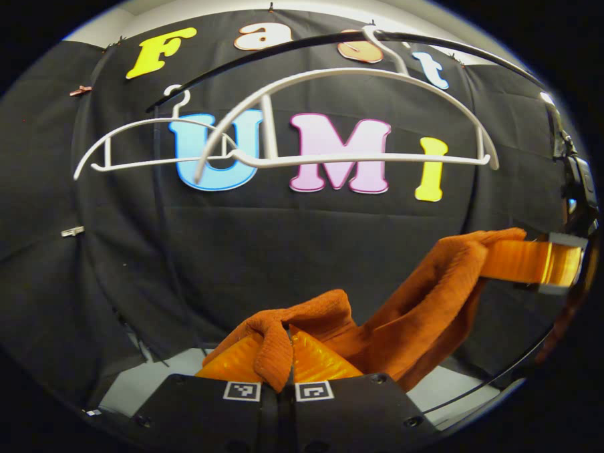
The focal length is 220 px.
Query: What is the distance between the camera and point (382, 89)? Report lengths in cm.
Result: 63.0 centimetres
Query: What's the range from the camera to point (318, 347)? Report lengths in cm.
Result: 10.3 centimetres
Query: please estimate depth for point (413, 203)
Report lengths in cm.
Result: 76.3 centimetres
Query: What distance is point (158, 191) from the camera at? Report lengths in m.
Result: 0.420 metres
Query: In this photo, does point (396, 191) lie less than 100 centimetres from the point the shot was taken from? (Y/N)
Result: Y
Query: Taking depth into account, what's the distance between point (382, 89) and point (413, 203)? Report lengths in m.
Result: 0.531 metres
